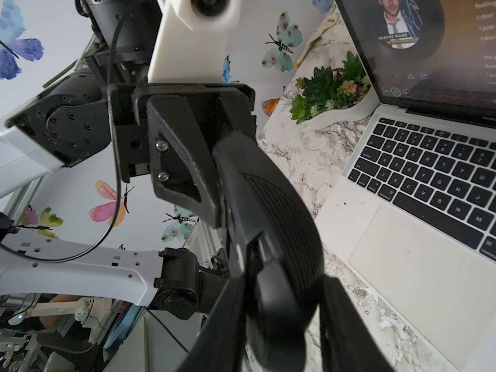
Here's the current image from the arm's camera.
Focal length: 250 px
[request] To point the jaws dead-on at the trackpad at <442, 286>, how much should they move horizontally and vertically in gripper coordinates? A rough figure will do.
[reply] right: 15 centimetres, down: 12 centimetres
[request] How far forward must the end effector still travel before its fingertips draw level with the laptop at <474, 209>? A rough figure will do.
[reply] about 13 centimetres
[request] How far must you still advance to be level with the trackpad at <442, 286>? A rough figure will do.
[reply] about 10 centimetres
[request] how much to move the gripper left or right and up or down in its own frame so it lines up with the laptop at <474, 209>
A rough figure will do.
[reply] right: 19 centimetres, down: 6 centimetres
